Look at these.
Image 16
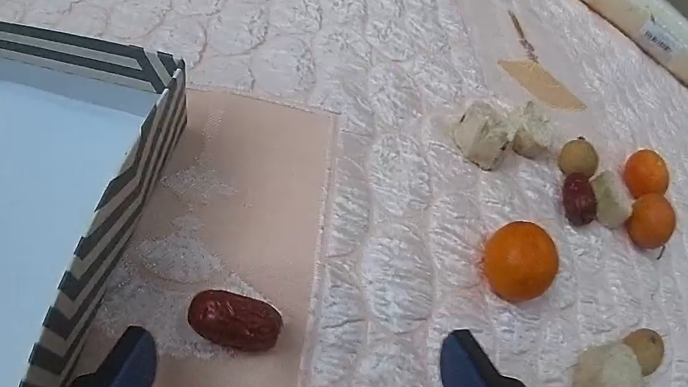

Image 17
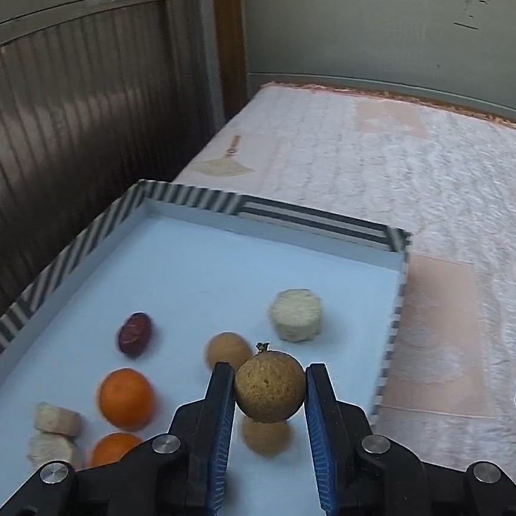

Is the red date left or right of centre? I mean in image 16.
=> left
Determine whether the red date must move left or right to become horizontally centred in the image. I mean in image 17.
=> right
